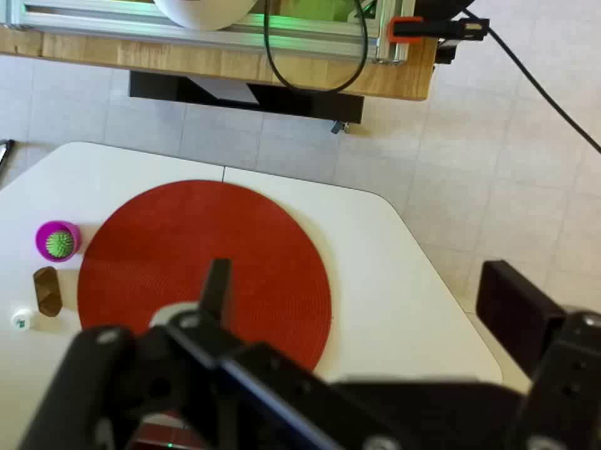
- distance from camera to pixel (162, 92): 4.1 ft.
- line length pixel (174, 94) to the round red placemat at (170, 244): 2.4 ft.
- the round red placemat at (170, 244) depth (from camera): 2.1 ft.
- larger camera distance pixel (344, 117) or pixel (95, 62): Pixel (344, 117).
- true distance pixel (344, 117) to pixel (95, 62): 2.4 ft.
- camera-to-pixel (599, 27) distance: 4.5 ft.
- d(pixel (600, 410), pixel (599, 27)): 5.3 ft.
